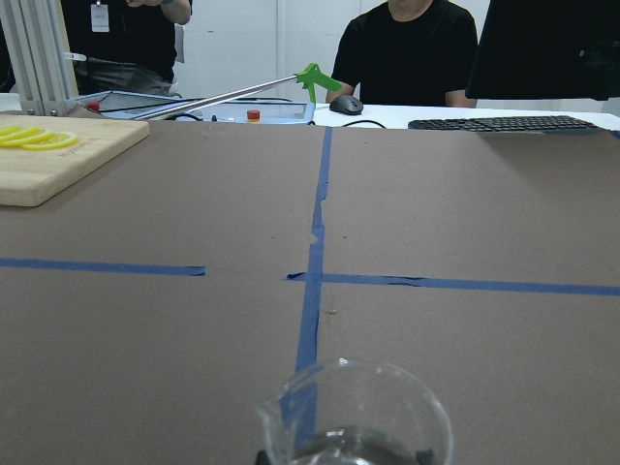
Report the depth value at pixel (462, 110).
A. 74 centimetres B. 126 centimetres
Answer:
B
Compare pixel (317, 20) with pixel (362, 343): which one is closer to the camera?
A. pixel (317, 20) B. pixel (362, 343)
Answer:
B
Which sits further from the lens, pixel (315, 255) or pixel (593, 347)?
A. pixel (593, 347) B. pixel (315, 255)
Answer:
B
If you stretched a string from pixel (435, 344) straight to pixel (593, 347), how long would it be?
A. 5 centimetres B. 9 centimetres
Answer:
B
Which is nearer in depth, pixel (435, 344) or pixel (114, 46)?
A. pixel (114, 46) B. pixel (435, 344)
Answer:
B
